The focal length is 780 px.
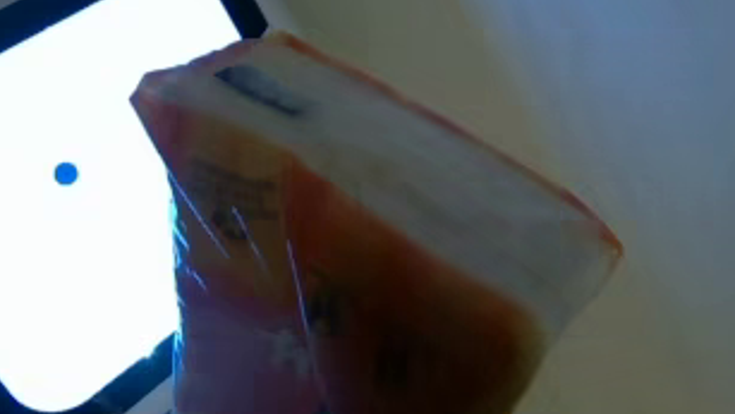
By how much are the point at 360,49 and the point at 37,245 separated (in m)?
0.109

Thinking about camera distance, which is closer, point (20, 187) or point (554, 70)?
point (20, 187)

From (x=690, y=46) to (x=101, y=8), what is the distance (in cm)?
12.9

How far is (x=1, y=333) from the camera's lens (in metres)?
0.142

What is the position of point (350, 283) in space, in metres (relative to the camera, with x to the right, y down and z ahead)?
(-0.002, 0.007, 0.078)

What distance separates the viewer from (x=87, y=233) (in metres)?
0.151

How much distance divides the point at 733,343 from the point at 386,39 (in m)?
0.133

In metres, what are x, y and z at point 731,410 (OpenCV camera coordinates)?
(0.113, 0.063, 0.240)

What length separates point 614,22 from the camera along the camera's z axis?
18.0cm

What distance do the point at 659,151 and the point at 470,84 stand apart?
0.173 feet

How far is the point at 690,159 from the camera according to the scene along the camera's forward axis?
0.636 ft

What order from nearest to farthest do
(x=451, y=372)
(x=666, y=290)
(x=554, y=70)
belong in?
(x=451, y=372)
(x=554, y=70)
(x=666, y=290)

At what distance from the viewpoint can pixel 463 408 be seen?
7.4cm

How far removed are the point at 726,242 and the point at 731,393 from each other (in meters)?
0.059

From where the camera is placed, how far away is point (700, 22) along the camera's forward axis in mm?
171

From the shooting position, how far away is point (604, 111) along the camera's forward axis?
196 mm

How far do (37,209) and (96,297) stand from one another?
0.020m

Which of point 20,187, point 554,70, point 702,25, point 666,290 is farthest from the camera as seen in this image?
point 666,290

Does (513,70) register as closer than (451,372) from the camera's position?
No

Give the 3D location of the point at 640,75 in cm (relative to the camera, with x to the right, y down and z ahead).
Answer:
(6.7, -3.2, 18.6)

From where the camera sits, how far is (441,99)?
21.8 centimetres

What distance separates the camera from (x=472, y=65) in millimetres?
206
